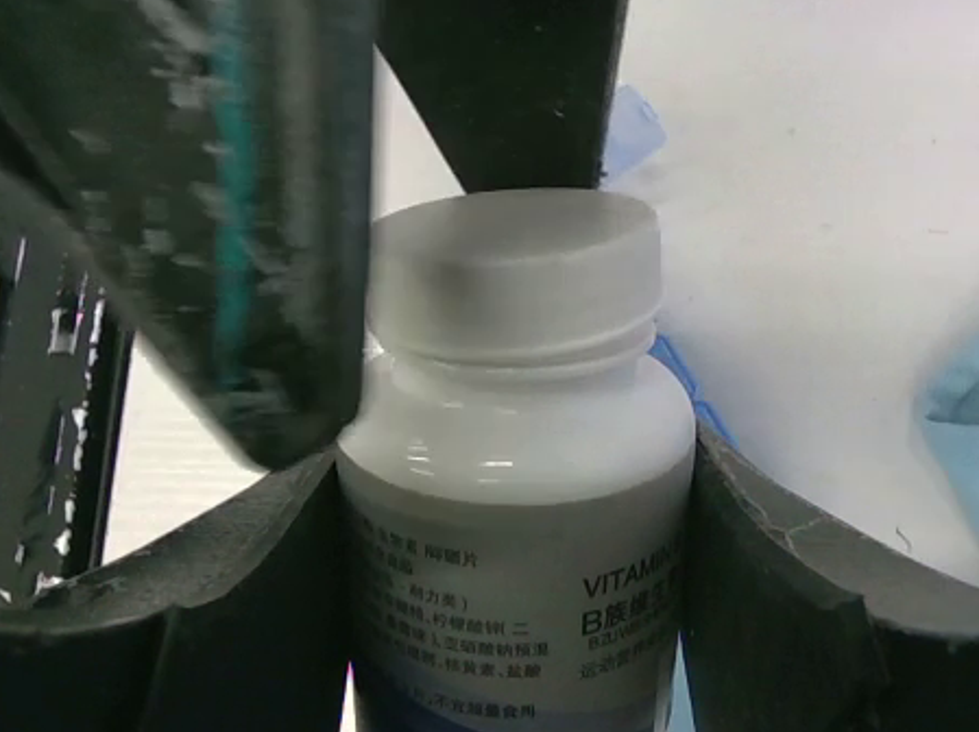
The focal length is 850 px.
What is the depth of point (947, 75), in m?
0.35
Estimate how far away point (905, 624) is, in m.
0.06
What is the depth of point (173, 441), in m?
0.34
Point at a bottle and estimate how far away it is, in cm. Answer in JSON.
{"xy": [513, 617], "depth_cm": 10.1}
